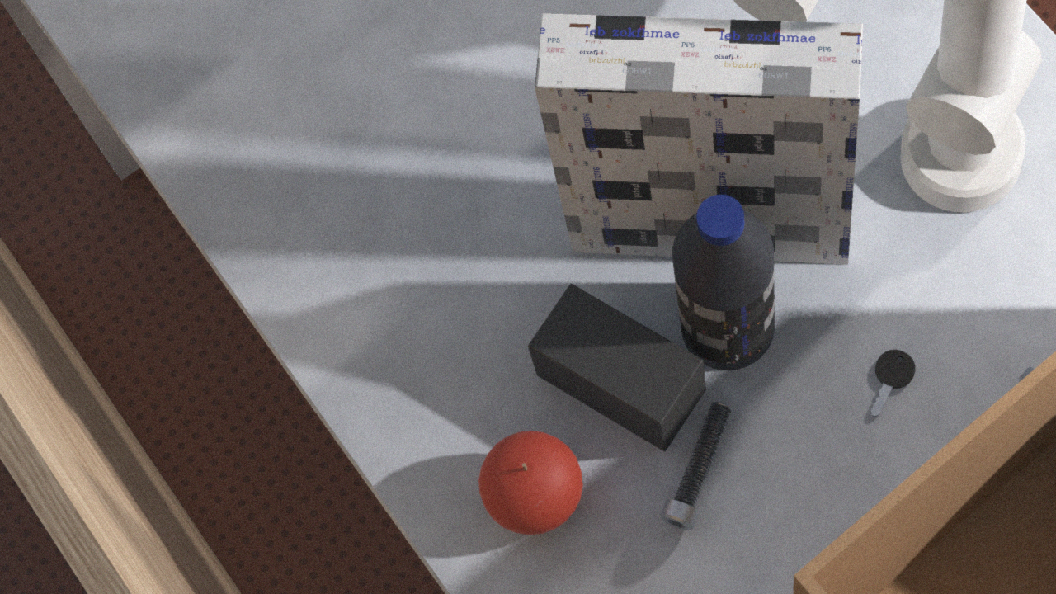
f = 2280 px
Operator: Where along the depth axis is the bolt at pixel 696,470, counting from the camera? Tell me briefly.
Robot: Somewhere near 5 feet.
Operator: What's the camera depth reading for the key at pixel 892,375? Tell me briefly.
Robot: About 5 feet.
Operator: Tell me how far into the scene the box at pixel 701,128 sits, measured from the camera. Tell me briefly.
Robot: Roughly 5 feet.
